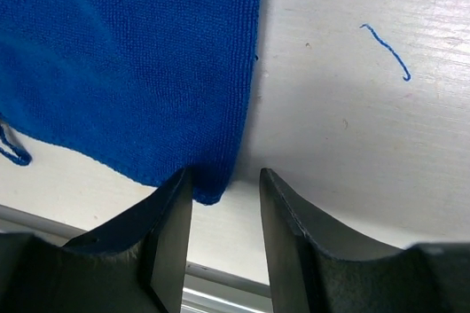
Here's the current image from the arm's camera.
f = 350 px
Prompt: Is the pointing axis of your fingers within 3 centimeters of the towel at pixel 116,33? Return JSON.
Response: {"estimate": false}

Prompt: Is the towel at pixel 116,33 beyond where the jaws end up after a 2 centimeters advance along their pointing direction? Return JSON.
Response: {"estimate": true}

